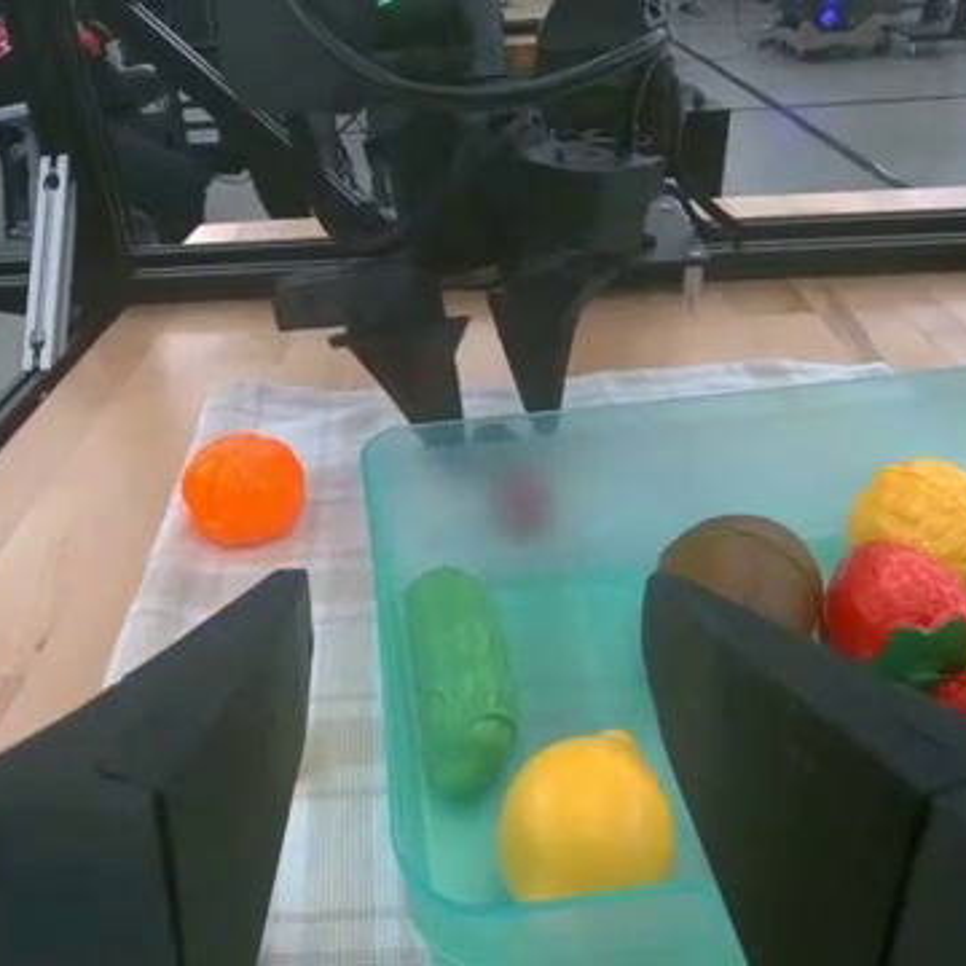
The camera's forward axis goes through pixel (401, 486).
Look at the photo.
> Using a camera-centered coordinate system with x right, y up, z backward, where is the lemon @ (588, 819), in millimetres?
(46, -81, -206)
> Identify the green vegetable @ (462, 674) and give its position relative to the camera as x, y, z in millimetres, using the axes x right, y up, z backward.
(20, -60, -267)
